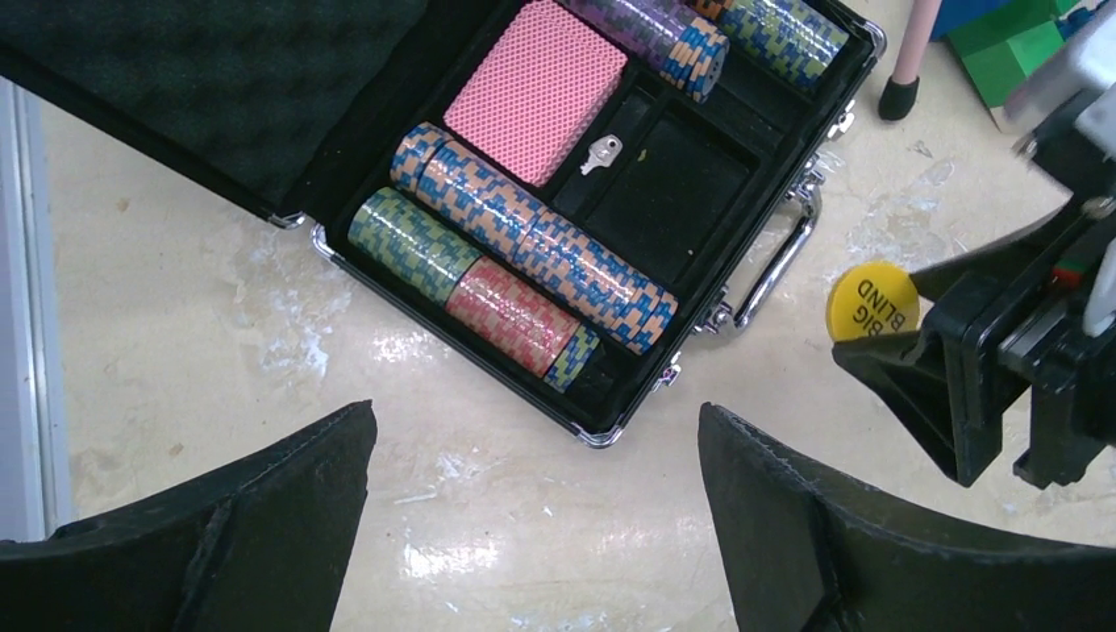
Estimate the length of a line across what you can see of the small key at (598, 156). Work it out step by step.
Real size ≈ 3.1 cm
Edges: (586, 175), (614, 135)
Size in the image = √((614 - 586)² + (175 - 135)²) = 49 px
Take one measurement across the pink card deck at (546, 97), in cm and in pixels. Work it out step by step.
Real size ≈ 7.1 cm
Edges: (488, 54), (586, 127)
Size in the image = √((586 - 488)² + (127 - 54)²) = 122 px
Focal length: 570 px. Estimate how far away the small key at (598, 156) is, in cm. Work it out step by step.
Depth = focal length × real size / size in the image = 570 × 3.1 / 49 = 36.1 cm
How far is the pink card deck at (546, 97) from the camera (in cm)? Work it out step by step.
Depth = focal length × real size / size in the image = 570 × 7.1 / 122 = 33.2 cm
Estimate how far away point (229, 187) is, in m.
0.28
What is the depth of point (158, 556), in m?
0.07
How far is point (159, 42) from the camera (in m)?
0.23
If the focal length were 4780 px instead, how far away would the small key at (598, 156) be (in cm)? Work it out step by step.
Depth = focal length × real size / size in the image = 4780 × 3.1 / 49 = 302.4 cm
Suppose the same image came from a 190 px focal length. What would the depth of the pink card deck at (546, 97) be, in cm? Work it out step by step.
Depth = focal length × real size / size in the image = 190 × 7.1 / 122 = 11.1 cm
